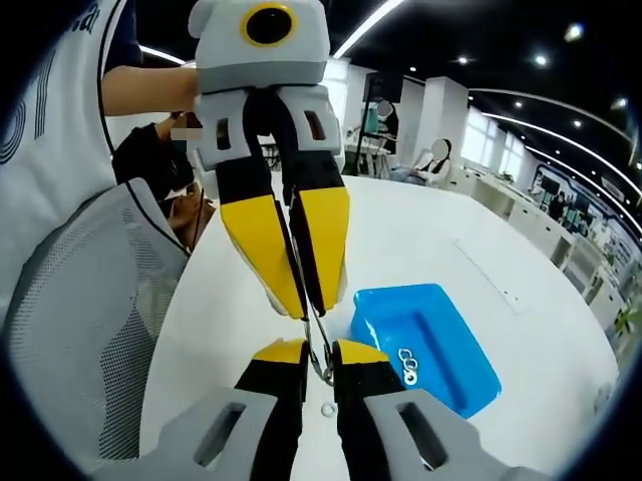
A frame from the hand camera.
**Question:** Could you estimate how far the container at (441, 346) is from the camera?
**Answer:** 0.211 m

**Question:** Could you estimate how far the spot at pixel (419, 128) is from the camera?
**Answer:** 3.745 m

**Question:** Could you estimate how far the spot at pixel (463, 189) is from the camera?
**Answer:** 2.720 m

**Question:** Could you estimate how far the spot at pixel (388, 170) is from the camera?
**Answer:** 2.423 m

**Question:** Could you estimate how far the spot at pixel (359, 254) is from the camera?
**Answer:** 0.375 m

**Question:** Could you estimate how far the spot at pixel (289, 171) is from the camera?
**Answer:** 0.086 m

